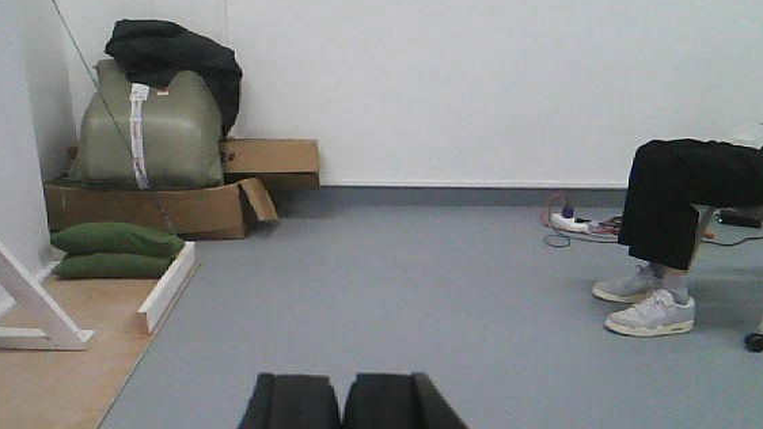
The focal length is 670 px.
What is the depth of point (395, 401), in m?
0.11
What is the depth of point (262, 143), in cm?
312.5
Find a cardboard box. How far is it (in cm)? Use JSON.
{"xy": [283, 163], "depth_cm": 307.6}
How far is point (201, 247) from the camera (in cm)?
283.4
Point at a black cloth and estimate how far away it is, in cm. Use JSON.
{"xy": [154, 49], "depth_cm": 291.0}
